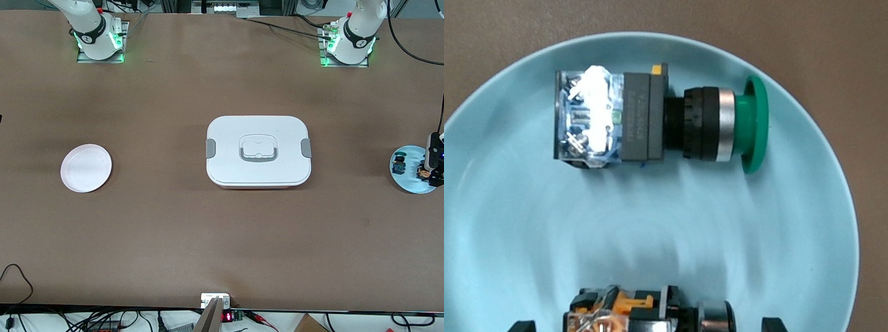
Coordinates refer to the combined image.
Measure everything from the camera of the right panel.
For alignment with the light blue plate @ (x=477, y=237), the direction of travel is left.
